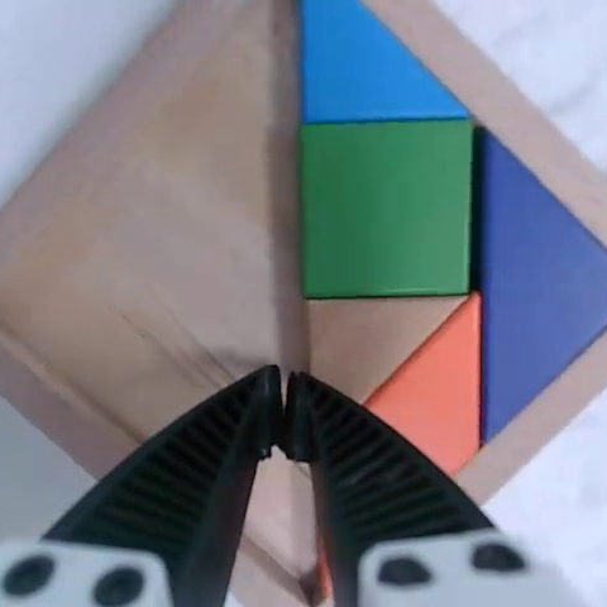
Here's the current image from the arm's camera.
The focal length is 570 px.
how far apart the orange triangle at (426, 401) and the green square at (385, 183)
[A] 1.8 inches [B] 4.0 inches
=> [A] 1.8 inches
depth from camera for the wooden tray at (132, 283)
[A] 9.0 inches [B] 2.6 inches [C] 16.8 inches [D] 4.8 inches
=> [D] 4.8 inches
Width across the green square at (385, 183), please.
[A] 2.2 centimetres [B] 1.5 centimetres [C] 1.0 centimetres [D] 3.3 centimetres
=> [D] 3.3 centimetres
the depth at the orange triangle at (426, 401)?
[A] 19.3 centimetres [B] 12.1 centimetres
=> [B] 12.1 centimetres
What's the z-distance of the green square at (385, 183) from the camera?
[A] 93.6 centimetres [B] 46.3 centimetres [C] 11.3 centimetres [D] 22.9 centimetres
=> [C] 11.3 centimetres
